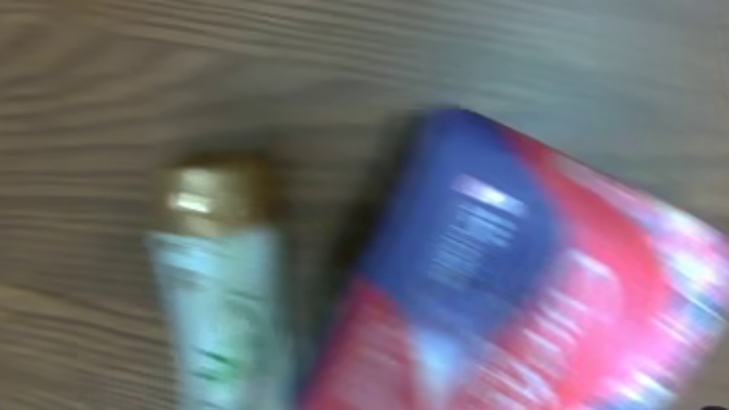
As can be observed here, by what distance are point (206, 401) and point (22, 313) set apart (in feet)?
0.373

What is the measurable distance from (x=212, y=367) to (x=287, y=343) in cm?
4.0

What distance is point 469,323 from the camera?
0.230 meters

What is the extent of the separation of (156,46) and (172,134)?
0.128 ft

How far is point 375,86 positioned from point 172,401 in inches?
6.85

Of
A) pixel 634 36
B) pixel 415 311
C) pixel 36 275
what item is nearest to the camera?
pixel 415 311

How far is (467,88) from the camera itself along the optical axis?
10.97 inches

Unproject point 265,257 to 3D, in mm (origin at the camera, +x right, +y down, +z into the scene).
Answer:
(-39, 21, 254)

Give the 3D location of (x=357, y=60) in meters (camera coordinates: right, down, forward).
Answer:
(-0.003, -0.062, 0.279)

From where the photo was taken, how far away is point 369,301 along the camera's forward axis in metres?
0.233

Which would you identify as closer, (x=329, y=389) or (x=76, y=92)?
(x=329, y=389)

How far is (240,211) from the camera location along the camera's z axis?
242 millimetres

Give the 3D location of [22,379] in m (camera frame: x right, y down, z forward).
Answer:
(-0.166, 0.085, 0.303)

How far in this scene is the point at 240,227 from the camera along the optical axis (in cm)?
24.2

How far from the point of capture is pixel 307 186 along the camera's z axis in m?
0.286

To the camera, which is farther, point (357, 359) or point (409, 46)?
point (409, 46)

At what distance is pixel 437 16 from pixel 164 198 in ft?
0.444

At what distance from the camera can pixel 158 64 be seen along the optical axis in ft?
0.930

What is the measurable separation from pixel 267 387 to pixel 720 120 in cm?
21.8

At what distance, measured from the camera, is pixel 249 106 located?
0.930ft

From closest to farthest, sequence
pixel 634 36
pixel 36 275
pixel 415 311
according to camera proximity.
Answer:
1. pixel 415 311
2. pixel 634 36
3. pixel 36 275

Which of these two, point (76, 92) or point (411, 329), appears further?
point (76, 92)

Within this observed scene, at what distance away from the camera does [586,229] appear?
22.6 centimetres
